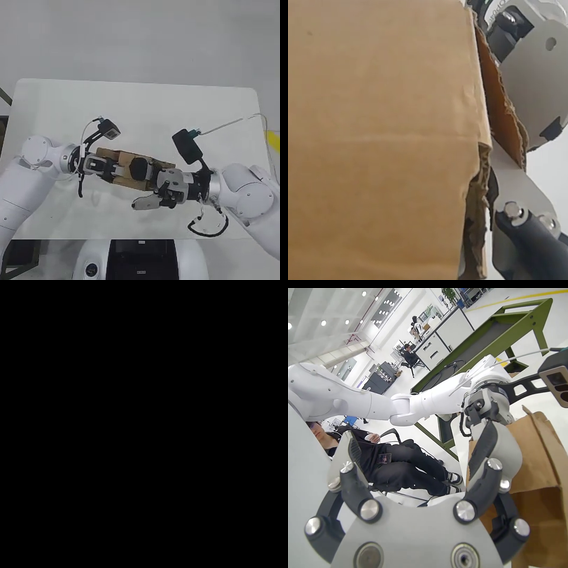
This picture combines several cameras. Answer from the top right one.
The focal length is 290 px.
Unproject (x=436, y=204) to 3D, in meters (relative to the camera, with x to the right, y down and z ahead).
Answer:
(0.002, 0.014, 0.062)

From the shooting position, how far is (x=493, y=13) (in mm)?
197

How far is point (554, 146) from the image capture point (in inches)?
14.60

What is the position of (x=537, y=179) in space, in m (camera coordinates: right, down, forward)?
(0.146, 0.054, 0.368)

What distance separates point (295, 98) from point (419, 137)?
0.036 m

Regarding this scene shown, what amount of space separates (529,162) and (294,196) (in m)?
0.369

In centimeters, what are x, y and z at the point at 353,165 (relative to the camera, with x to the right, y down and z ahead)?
(-1.6, 0.6, 6.7)

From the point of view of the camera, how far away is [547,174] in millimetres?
360

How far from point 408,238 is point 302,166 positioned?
0.029m

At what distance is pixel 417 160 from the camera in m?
0.067

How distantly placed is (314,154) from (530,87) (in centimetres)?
11.1

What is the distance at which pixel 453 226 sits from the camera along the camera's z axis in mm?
61

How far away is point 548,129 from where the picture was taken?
0.433ft

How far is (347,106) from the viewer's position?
0.078 metres

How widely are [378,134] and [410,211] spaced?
0.066 feet

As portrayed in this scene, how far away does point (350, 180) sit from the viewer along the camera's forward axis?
0.065 metres

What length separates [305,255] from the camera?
0.059 meters
